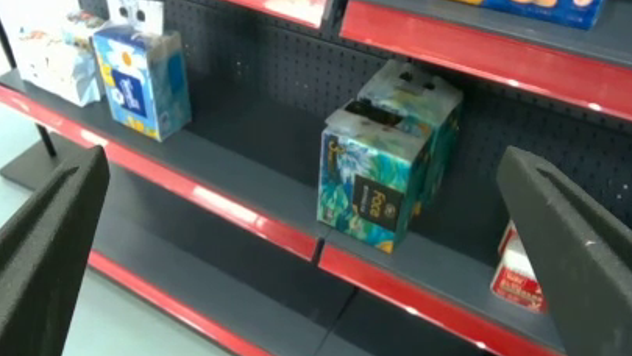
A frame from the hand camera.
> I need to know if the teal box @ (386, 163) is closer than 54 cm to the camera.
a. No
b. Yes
a
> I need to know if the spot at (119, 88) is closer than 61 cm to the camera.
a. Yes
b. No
b
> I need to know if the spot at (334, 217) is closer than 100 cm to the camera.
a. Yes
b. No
a
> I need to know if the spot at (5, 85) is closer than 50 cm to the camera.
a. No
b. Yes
a
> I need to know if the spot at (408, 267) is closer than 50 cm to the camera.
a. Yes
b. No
b
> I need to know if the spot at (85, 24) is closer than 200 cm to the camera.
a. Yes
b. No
a
